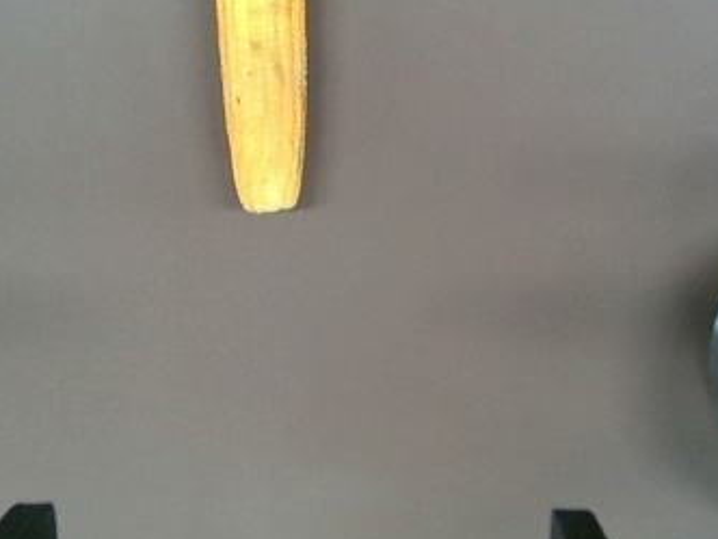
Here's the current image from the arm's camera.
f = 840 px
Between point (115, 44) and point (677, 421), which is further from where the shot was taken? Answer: point (677, 421)
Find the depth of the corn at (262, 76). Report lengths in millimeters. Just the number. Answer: 478
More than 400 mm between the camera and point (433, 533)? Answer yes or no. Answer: yes
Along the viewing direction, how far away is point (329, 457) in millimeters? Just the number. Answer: 614
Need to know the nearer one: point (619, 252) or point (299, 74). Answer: point (299, 74)
